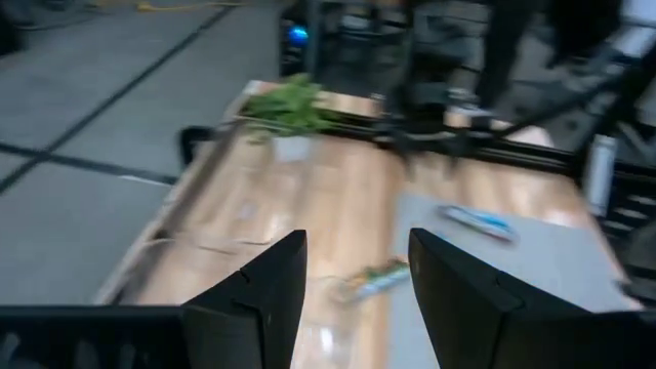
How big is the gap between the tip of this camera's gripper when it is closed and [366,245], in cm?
44.2

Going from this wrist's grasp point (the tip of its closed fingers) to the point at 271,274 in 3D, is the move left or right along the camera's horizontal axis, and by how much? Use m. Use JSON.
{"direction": "left", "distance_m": 0.023}

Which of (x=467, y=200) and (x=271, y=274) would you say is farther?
(x=467, y=200)

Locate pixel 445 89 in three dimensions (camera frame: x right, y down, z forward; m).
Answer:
(0.173, -0.148, 0.497)

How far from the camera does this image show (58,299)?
1244mm

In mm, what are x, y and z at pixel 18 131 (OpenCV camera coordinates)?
(-1841, -332, 1941)

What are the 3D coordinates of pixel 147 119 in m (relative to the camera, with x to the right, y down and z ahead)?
(-1.188, -0.443, 2.135)

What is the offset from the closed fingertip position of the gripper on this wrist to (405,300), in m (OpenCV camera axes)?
(0.098, 0.144, 0.368)

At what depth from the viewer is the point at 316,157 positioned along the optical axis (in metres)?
0.694

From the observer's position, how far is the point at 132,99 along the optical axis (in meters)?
2.293

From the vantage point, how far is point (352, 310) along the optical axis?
459 millimetres

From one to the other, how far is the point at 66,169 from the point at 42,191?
0.546ft

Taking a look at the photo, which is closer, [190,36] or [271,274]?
[271,274]

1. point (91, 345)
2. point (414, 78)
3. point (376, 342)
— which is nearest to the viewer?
point (91, 345)

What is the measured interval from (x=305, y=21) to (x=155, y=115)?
1188 mm

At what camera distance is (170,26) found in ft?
10.871

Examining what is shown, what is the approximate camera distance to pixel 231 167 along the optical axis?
641mm

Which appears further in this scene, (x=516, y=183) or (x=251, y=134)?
(x=516, y=183)

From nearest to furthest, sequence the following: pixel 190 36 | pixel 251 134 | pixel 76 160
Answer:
pixel 251 134, pixel 76 160, pixel 190 36

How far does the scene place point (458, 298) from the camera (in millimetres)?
73

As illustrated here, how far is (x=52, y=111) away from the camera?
83.66 inches

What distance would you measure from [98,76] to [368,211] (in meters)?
2.772

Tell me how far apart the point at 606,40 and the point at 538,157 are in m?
2.562

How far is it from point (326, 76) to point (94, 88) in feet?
5.529

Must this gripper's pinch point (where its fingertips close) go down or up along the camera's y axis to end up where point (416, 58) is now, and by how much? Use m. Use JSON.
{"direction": "up", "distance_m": 0.223}

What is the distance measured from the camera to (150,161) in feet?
6.073

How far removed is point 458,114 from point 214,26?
3.549 metres
